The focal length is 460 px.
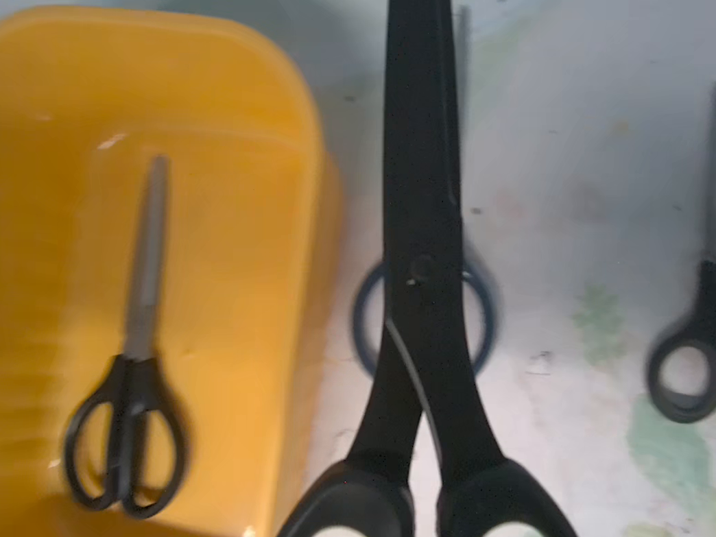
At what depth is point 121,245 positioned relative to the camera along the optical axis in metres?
0.266

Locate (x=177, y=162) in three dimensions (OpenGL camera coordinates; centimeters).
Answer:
(-9.3, 4.9, -26.5)

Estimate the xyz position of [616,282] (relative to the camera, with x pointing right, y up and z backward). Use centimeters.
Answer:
(11.9, -0.6, -20.0)

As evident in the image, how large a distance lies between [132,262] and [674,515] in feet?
0.951

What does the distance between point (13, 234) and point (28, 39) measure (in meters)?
0.082

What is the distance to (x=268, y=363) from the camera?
0.235m

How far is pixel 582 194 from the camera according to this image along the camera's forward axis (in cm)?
21.0

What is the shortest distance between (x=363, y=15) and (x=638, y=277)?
18.0 cm

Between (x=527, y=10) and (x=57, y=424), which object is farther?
(x=57, y=424)

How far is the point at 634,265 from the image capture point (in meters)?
0.199

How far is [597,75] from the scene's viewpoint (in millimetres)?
216

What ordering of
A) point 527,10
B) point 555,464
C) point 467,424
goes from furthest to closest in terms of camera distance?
1. point 527,10
2. point 555,464
3. point 467,424

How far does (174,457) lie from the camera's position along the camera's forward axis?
23.6cm

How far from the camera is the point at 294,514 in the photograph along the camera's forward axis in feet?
0.286

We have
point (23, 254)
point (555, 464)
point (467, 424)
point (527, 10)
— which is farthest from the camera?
point (23, 254)

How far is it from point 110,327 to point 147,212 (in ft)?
0.198

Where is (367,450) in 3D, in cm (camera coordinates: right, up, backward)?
(0.2, -3.3, -8.7)

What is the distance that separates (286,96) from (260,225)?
7.5 centimetres

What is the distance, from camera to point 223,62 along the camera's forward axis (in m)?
0.205

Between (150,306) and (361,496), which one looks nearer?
(361,496)

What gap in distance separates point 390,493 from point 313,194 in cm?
11.3

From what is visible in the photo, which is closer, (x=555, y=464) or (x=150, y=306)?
(x=555, y=464)

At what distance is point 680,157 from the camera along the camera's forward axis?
7.91 inches
